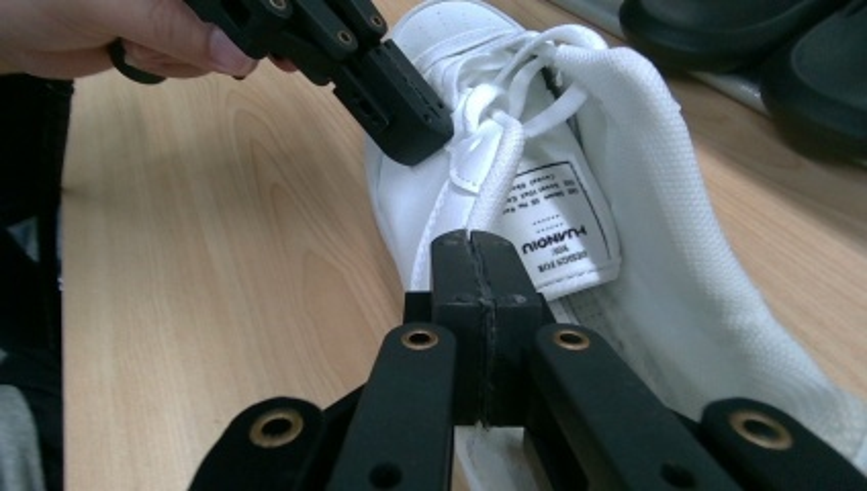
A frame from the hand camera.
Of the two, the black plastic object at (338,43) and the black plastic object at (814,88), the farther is the black plastic object at (814,88).
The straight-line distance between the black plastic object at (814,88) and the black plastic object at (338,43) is 198 mm.
